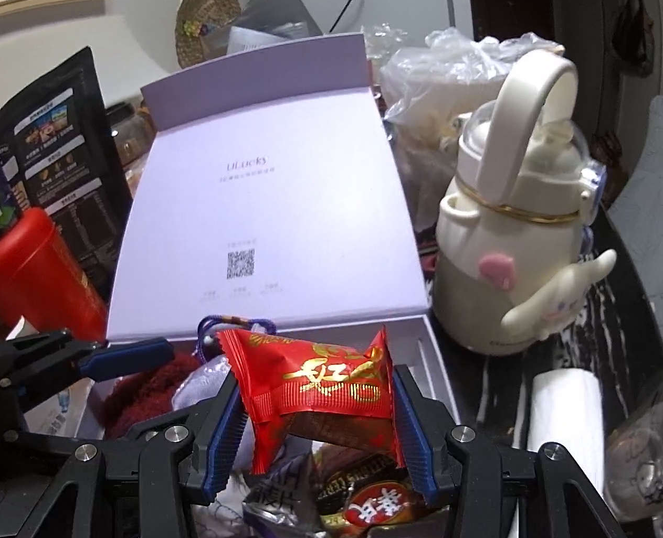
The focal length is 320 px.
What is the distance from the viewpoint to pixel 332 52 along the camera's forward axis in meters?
0.246

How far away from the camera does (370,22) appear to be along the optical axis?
24.80 inches

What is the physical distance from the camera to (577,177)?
0.392 ft

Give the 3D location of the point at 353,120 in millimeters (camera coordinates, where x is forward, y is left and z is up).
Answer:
(250, -19, 124)

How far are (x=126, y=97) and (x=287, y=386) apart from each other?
462mm

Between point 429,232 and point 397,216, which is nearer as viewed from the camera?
point 397,216

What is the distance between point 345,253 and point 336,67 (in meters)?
0.185

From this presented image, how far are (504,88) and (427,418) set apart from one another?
129 mm

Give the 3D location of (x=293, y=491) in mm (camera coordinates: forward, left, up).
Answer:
(115, 16, -96)

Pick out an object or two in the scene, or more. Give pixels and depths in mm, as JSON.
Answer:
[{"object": "crinkly red foil snack packet", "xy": [322, 378], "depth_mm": 90}]

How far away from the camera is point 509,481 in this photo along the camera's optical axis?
6.0cm

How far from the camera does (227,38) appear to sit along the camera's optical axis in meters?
0.380

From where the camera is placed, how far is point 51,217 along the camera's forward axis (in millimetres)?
240

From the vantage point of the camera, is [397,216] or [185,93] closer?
[397,216]

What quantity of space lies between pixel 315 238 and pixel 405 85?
0.154 m

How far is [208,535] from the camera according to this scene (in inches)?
4.30

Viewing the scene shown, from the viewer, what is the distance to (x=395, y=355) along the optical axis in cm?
20.1

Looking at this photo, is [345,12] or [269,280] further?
[345,12]
